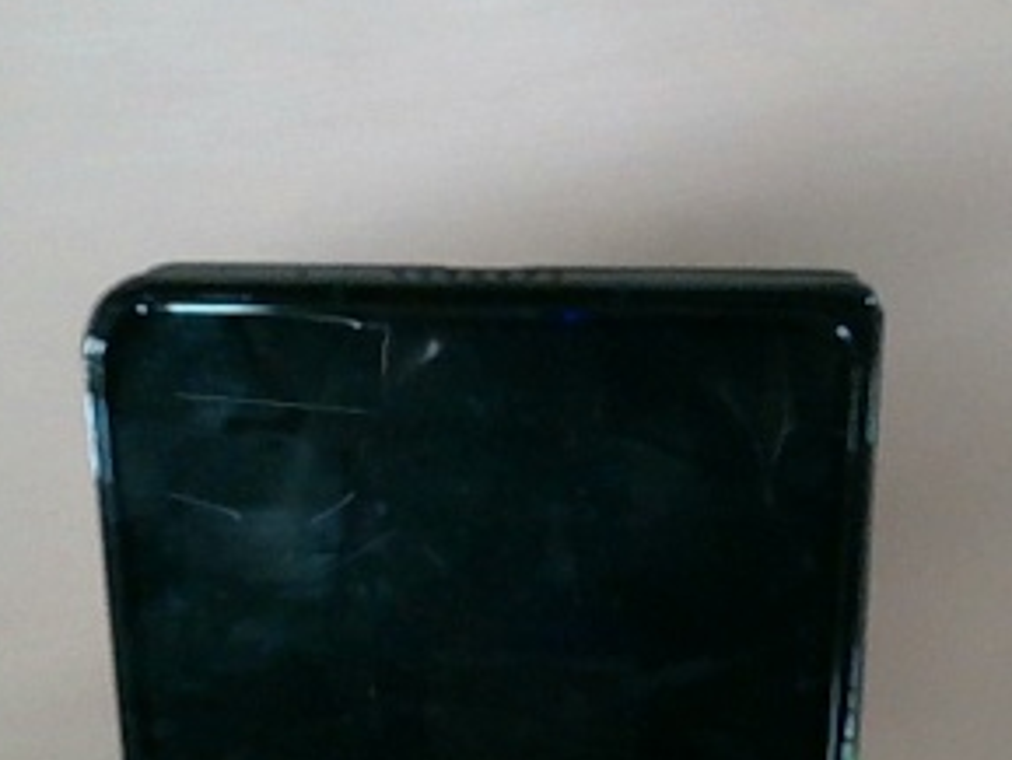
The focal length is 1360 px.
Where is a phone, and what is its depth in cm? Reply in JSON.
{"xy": [488, 551], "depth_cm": 12.5}
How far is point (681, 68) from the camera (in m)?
0.29
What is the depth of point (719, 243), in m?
0.30
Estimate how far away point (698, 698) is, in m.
0.13
